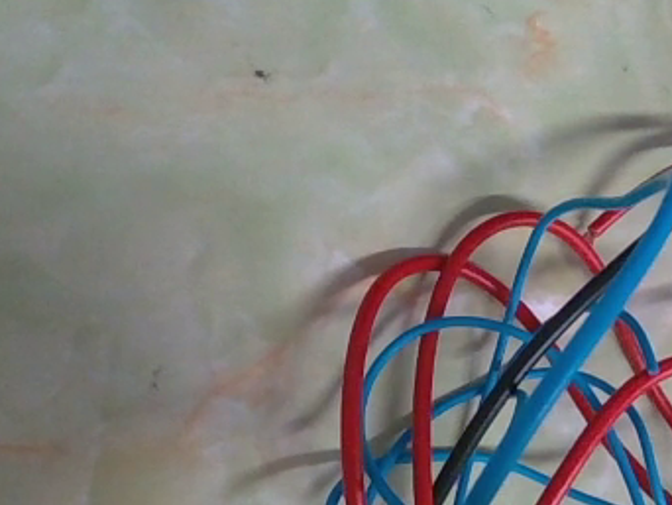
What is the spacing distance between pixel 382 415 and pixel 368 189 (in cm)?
4.1

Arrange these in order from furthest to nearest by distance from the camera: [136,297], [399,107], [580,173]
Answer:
[580,173] → [399,107] → [136,297]

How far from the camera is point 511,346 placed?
0.501 feet

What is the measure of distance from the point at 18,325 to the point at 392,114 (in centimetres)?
7.3

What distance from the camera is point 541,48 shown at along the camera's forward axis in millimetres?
164

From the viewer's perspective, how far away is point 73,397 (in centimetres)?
11.7

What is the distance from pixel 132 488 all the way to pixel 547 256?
0.302 ft

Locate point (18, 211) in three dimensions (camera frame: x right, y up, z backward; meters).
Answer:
(-0.045, 0.006, -0.116)

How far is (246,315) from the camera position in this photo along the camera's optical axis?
130 millimetres

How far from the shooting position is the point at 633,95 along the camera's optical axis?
17.6 centimetres

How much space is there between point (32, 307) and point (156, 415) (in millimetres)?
24

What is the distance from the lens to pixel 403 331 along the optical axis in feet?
0.47

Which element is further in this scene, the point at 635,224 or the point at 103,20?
the point at 635,224

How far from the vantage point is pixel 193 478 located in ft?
0.41

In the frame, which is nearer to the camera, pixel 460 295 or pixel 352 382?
pixel 352 382

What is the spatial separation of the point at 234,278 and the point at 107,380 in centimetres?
2.5

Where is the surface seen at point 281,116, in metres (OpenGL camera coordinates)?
(-0.009, 0.023, -0.135)

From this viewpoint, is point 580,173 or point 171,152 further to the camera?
point 580,173

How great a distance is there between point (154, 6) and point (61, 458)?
7.0cm

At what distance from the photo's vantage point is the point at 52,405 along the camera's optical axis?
0.12 meters

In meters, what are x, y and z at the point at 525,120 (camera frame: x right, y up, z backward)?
(0.040, 0.028, -0.160)

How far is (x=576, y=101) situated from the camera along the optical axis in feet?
0.55

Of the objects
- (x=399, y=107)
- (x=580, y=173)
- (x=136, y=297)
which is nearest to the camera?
(x=136, y=297)
